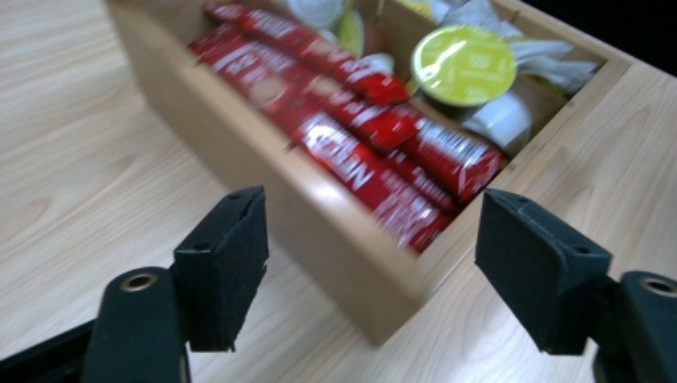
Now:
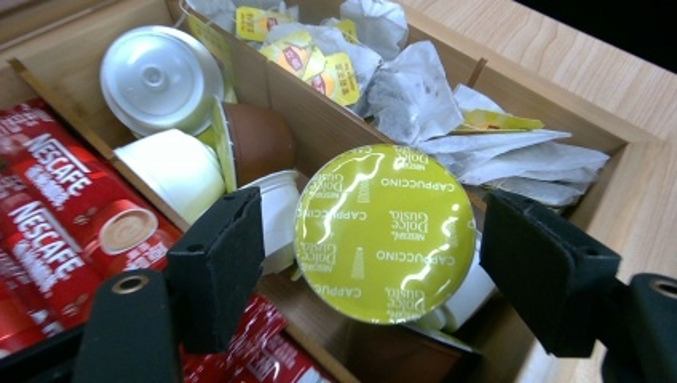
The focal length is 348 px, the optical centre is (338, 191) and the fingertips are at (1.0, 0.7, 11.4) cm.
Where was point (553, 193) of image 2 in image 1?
[559, 77]
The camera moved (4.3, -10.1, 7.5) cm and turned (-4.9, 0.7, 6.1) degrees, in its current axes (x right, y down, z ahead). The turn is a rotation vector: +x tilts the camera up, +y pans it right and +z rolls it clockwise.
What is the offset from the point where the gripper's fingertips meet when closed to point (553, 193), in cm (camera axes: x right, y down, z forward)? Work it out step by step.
Match in image 1: (559, 77)
Lens distortion: small
With the camera's turn undone = (559, 77) rotated by (4.9, -0.7, -6.1) degrees = (545, 20)
Disparity in y = 20 - 193 = -173 px
Pixels from centre = 20 - 191 = -171 px
Depth = (focal length · move down - pixels from centre · move ahead) / disparity = (348 · (-10.1) - (-171) · 7.5) / (-173) = (-3514.8 - (-1282.5)) / (-173) = -2232.3 / (-173) = 12.9 cm
Right of the camera = (x - centre x) · depth / focal length = (553 - 338) · 12.9 / 348 = 8.0 cm
Down from the camera = (y - centre y) · depth / focal length = (193 - 191) · 12.9 / 348 = 0.1 cm
From the fingertips = (right, down, depth) - fingertips = (8.0, 0.1, 12.9) - (1.0, 0.7, 11.4) = (7.0, -0.6, 1.5) cm
Would closing now pinch that exact spot? no
